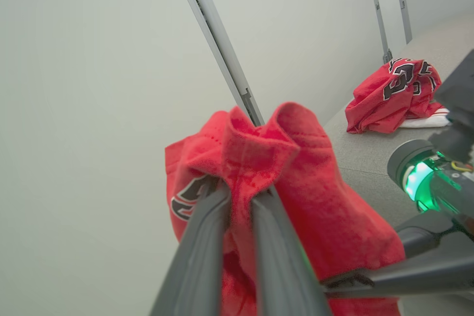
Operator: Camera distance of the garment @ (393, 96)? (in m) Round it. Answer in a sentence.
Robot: The depth of the garment @ (393, 96) is 0.45 metres.
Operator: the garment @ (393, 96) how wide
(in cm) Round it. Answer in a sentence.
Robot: The garment @ (393, 96) measures 12 centimetres across.
